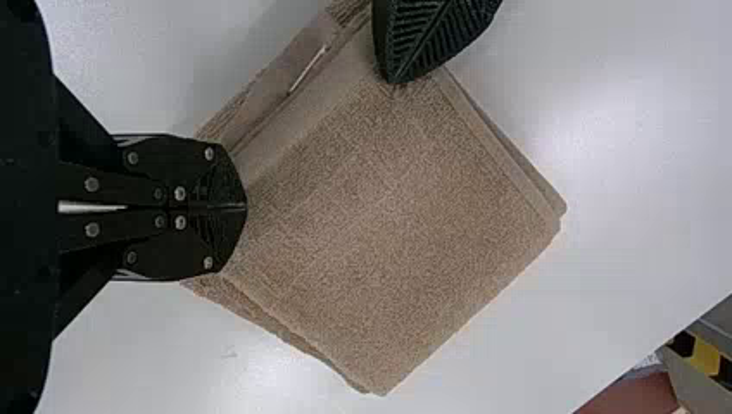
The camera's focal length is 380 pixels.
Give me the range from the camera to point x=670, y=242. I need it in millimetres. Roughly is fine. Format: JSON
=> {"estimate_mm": 354}
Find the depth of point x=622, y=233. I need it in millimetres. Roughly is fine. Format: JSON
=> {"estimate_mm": 330}
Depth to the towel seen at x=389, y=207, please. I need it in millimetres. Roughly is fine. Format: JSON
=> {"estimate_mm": 216}
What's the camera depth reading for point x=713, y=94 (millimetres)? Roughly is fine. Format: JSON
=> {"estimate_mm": 299}
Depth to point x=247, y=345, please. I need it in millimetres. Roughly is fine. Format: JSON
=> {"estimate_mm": 264}
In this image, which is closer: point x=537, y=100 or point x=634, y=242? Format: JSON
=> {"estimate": "point x=537, y=100"}
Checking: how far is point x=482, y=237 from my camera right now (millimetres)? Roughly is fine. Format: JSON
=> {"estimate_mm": 232}
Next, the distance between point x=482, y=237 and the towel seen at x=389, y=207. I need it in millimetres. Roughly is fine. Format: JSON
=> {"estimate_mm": 63}
